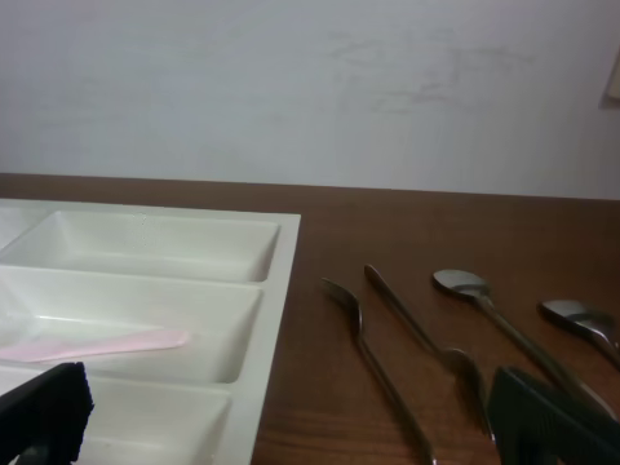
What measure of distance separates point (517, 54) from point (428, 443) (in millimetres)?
457

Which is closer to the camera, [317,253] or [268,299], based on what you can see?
[268,299]

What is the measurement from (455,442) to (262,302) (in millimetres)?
155

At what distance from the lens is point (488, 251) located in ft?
1.575

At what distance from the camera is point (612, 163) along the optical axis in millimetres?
572

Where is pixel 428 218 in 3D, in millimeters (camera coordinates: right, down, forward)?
(149, -17, 541)

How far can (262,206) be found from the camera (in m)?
0.560

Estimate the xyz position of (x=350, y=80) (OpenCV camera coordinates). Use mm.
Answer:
(51, -194, 539)

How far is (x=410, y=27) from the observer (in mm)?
504

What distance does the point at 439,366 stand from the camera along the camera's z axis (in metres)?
0.328

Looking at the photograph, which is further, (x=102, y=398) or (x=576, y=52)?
(x=576, y=52)

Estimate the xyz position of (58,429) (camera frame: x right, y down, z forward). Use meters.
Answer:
(-0.051, 0.040, 0.081)

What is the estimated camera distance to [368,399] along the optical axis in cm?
29.7

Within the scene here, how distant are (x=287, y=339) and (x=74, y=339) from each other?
0.177 m

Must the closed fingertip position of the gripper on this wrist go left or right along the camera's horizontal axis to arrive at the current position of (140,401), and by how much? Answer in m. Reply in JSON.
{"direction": "left", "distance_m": 0.095}

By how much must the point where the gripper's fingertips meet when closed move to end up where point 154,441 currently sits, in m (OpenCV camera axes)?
(-0.091, 0.095, 0.159)

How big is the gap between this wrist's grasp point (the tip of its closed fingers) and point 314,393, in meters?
0.220

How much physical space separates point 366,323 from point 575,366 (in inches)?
6.36

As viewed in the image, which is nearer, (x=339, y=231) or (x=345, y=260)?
(x=345, y=260)

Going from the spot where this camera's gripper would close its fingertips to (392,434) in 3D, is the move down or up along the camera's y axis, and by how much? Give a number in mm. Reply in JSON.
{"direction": "down", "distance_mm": 97}

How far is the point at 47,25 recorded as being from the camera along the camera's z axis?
0.528 meters

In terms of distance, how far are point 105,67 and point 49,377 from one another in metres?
0.582

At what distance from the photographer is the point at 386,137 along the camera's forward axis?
574mm

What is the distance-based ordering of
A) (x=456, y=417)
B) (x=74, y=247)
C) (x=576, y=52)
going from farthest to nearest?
1. (x=576, y=52)
2. (x=74, y=247)
3. (x=456, y=417)

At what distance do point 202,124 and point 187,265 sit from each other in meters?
0.242

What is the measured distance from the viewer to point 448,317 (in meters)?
0.380

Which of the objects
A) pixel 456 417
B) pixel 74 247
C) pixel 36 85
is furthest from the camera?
pixel 36 85
